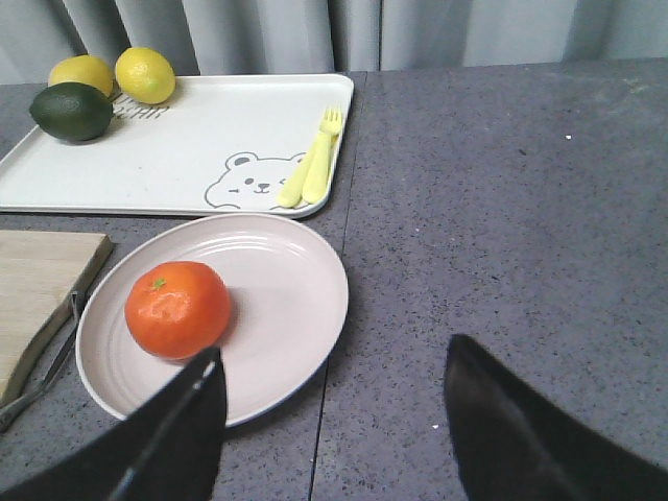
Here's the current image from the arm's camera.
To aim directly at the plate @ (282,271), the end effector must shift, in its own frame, down.
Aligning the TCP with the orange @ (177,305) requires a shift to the left.
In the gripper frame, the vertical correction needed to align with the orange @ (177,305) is 0.092 meters down.
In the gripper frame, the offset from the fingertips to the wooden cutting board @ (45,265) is 0.253 meters to the left, 0.109 meters down and 0.313 meters forward.
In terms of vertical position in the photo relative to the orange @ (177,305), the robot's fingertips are further down.
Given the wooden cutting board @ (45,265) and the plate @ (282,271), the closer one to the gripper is the plate.
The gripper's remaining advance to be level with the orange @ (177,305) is 0.209 meters.
